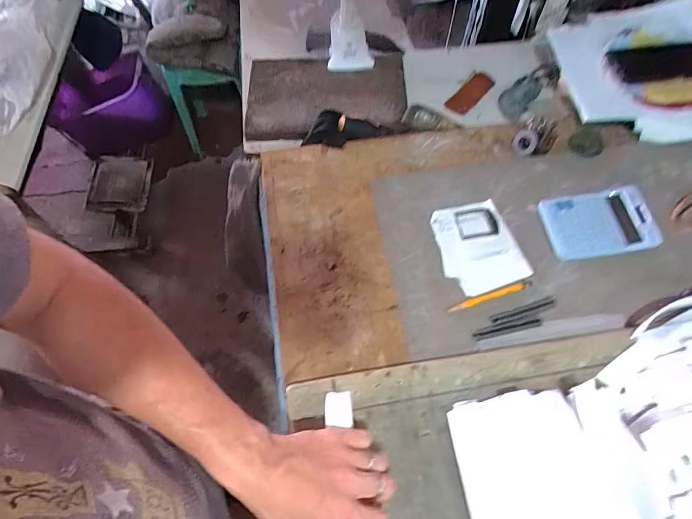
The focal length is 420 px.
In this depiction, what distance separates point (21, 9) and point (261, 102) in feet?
1.854

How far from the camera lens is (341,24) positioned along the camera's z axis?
2.602ft

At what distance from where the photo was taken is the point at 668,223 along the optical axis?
1.961 feet

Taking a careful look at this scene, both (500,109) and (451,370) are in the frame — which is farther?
(500,109)

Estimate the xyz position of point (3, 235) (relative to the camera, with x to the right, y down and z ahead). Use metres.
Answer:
(-0.229, -0.016, 0.279)

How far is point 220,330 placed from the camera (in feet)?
4.442

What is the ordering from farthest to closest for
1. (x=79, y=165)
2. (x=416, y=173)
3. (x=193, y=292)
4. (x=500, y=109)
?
1. (x=79, y=165)
2. (x=193, y=292)
3. (x=500, y=109)
4. (x=416, y=173)

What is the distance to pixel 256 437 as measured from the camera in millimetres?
361

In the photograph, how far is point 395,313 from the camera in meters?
0.536

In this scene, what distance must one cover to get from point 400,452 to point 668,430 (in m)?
0.254

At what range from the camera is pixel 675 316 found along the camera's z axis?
1.653 ft

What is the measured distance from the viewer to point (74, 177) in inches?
67.16

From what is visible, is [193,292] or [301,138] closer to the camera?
[301,138]

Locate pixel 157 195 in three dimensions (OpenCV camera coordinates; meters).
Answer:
(-0.803, -0.274, 1.780)

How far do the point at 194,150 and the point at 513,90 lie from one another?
1446 millimetres

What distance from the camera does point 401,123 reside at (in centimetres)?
68.1

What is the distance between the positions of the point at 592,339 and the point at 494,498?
0.224 metres

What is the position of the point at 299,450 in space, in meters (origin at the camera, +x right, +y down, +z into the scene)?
(-0.042, 0.170, 0.371)

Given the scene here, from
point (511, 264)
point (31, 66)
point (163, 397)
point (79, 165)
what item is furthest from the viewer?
point (79, 165)

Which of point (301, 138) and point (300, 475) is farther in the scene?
point (301, 138)

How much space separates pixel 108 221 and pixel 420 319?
147.9cm

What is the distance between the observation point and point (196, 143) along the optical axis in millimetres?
1761

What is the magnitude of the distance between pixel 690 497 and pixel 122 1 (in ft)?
7.077
